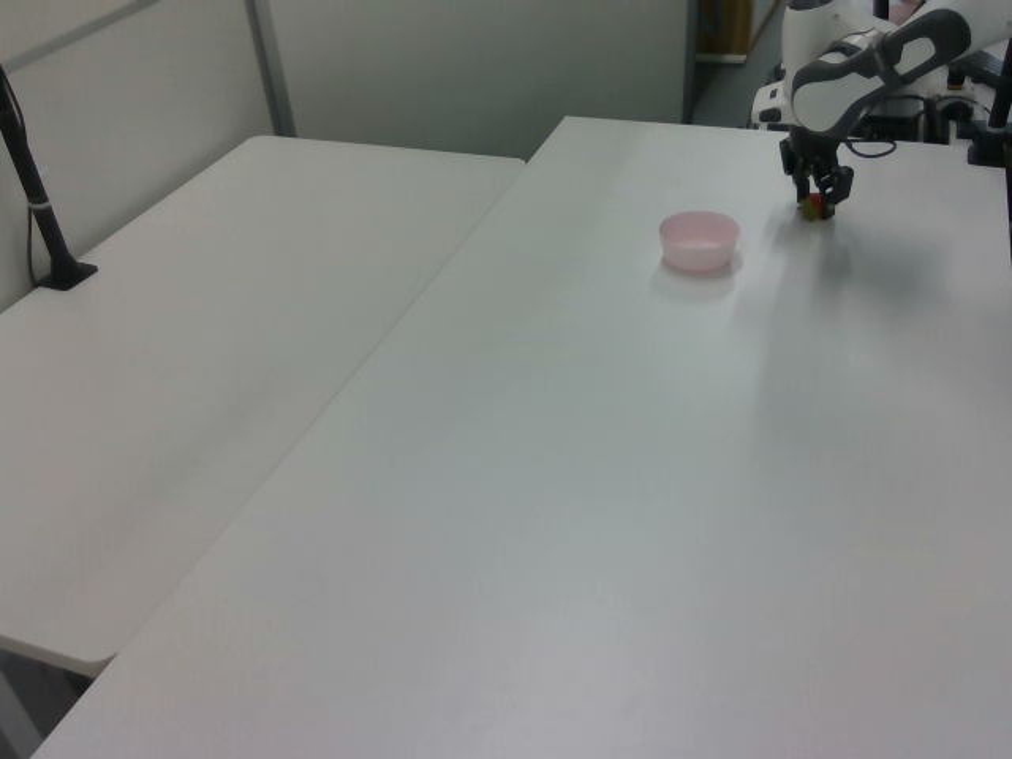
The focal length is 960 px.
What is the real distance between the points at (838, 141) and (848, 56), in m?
0.213
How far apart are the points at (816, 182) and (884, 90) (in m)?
0.309
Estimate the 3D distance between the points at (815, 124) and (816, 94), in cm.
4.1
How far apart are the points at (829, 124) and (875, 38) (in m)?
0.126
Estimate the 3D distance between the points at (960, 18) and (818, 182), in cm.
41.3
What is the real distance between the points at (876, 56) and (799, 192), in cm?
40.7
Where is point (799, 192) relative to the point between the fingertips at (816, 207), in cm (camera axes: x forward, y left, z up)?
0.3, 2.7, 2.6
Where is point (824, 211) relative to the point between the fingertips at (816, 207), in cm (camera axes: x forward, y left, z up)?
-3.8, 0.0, -1.2
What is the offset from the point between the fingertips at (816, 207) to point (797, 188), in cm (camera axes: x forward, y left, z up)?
-0.1, 3.0, 3.0
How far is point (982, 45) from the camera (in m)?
1.076
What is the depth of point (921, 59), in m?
1.105
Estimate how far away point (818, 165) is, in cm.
144.7
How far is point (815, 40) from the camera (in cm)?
128.2
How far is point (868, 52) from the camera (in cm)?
114.6
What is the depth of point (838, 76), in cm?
118.9
